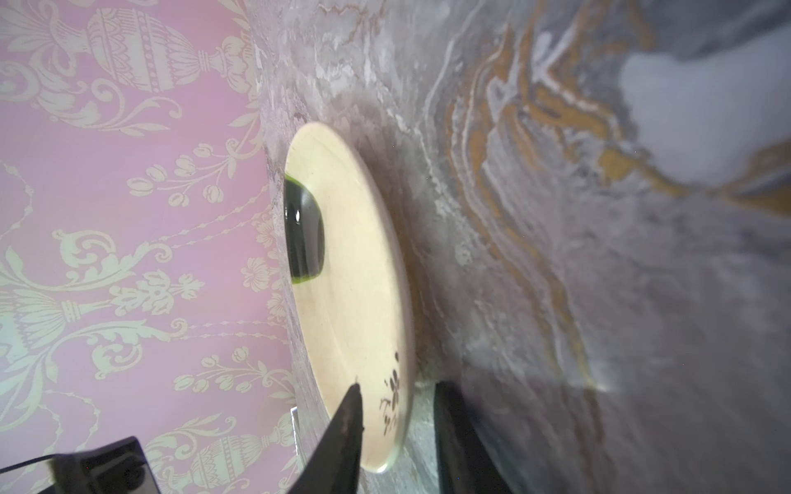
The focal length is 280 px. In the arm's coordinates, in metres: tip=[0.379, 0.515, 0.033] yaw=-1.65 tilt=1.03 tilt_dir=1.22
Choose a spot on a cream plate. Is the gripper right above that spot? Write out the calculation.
Cream plate: at (351, 278)
Where the gripper would land: (430, 384)
Offset right in the picture ~ -0.061 m
Offset up in the picture ~ 0.020 m
Picture right, in the arm's axes = (cos(yaw), sin(yaw)) = (cos(-1.65), sin(-1.65)) = (-0.079, -0.997)
Picture up, in the arm's axes = (-sin(yaw), cos(yaw)) = (0.997, -0.079)
Move = offset right * picture right + offset up * picture up = -0.061 * (-0.079, -0.997) + 0.020 * (0.997, -0.079) = (0.025, 0.059) m
New position = tip + move = (0.379, 0.515) + (0.025, 0.059) = (0.404, 0.574) m
Length of the move = sqrt(0.025**2 + 0.059**2) = 0.064 m
Lined up (within 0.02 m)? 0.064 >= 0.02, so no
